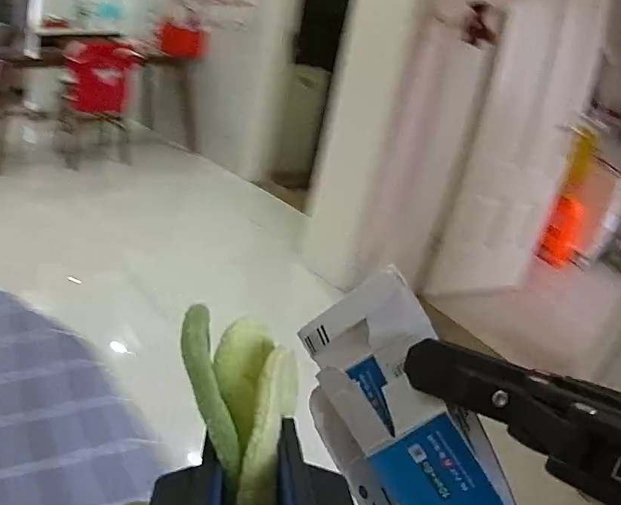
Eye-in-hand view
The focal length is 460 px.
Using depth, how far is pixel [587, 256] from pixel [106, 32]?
Close to 453.3 cm.

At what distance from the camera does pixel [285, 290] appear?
It's about 182.2 cm away.

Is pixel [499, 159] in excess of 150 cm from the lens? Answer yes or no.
yes

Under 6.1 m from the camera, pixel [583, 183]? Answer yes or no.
yes

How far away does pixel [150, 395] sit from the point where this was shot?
It's 115.1 cm away.

